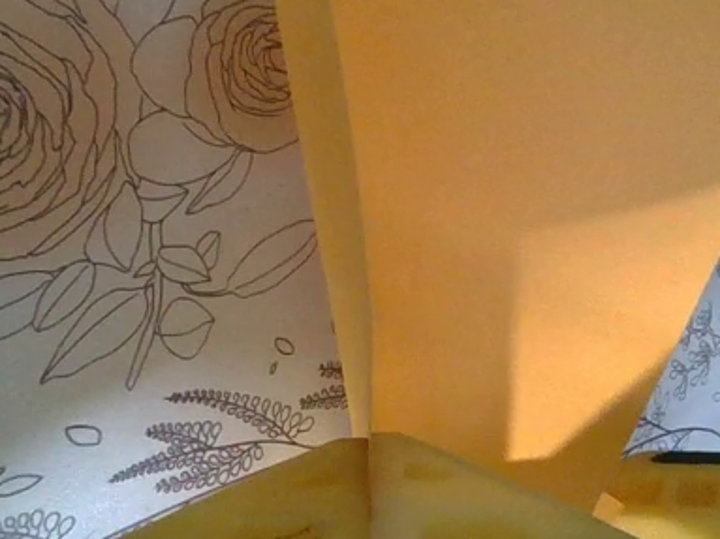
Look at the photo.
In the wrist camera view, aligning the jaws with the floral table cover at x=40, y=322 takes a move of 1.8 inches left and 0.6 inches up.
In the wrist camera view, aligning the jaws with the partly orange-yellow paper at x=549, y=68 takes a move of 1.2 inches right and 1.6 inches up.
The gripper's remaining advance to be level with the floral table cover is 0.5 inches.
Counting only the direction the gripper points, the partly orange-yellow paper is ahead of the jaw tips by 1.9 inches.
